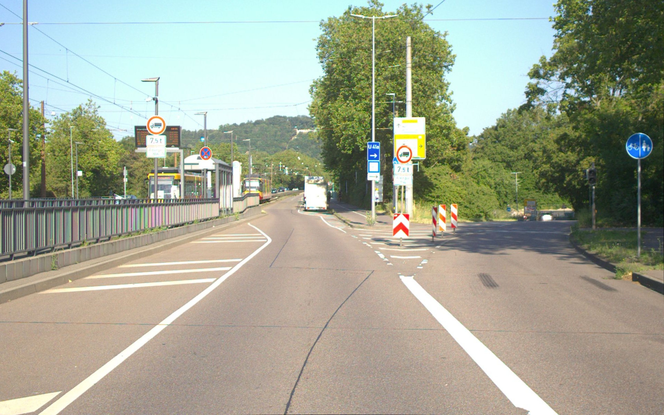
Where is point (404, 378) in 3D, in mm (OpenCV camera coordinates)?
(643, 1496, 10183)

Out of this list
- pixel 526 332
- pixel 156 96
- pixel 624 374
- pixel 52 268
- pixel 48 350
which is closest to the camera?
pixel 624 374

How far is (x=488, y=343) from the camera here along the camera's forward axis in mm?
12783

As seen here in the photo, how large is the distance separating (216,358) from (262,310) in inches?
189

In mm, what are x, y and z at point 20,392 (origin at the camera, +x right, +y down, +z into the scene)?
(-2416, 1467, 9260)

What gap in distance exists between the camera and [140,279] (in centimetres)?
2148

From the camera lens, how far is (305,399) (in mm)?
9049

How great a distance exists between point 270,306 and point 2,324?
13.7 feet

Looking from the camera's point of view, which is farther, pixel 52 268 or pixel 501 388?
pixel 52 268

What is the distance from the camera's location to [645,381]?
1023 centimetres

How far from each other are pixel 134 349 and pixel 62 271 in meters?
9.67

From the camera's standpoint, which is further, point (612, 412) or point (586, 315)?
point (586, 315)

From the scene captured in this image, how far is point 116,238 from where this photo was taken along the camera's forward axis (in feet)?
87.8

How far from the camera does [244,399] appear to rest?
9.01 meters

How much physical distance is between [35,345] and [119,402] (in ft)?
11.4

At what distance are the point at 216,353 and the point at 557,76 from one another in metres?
59.7

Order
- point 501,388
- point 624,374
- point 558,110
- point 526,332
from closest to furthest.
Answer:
point 501,388 < point 624,374 < point 526,332 < point 558,110

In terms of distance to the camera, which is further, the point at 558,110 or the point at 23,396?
the point at 558,110

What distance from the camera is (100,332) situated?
13.2m

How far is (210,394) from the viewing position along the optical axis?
9.21 metres

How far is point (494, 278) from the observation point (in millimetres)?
23617

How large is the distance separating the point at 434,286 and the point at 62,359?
11.0 meters

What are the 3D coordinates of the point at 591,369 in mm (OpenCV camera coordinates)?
(2424, 1530, 10988)
